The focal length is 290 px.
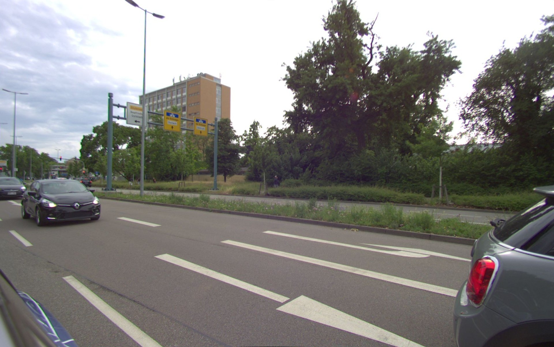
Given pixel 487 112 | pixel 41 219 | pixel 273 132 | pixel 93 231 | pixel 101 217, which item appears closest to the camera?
pixel 93 231

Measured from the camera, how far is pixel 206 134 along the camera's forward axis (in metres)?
29.5

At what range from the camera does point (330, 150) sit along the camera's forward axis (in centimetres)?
3189

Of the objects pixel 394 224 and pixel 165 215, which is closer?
pixel 394 224

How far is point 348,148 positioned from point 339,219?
30.7 metres

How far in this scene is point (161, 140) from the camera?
202 ft

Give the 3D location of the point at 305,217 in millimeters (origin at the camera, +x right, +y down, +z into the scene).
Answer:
(1027, 1389, 9096)

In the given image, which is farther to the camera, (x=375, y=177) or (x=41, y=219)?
(x=375, y=177)

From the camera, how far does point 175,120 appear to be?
2670 cm

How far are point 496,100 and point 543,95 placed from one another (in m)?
2.79

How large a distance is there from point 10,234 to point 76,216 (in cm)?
179

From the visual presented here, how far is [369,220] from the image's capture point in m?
7.94

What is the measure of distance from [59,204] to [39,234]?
171 centimetres

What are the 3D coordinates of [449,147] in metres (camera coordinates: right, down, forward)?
(10.21, -1.41, 16.61)

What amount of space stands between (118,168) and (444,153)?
72.4 metres

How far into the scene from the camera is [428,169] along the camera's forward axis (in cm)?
2287

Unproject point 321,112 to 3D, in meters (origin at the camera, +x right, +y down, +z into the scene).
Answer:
(4.65, -5.48, 27.19)

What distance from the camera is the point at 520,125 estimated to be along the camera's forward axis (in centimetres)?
2062

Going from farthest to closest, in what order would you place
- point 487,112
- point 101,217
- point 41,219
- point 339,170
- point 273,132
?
point 273,132, point 339,170, point 487,112, point 101,217, point 41,219

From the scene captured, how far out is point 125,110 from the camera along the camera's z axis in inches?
898

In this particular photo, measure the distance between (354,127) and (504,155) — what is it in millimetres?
12496

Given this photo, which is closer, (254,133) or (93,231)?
(93,231)

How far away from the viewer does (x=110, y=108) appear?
22.3 m
